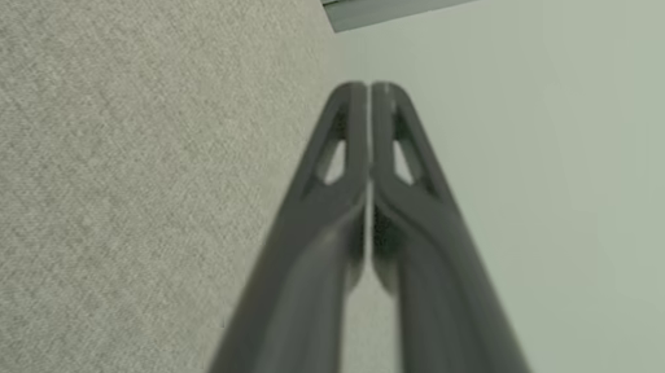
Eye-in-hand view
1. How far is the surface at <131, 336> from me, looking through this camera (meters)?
0.220 meters
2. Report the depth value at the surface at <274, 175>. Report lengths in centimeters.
31.9 centimeters
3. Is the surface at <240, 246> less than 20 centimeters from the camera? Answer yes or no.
no
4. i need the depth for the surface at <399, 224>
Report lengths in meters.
0.078 meters
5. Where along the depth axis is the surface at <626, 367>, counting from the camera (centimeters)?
114.8 centimeters
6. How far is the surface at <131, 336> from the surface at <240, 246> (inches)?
2.8 inches
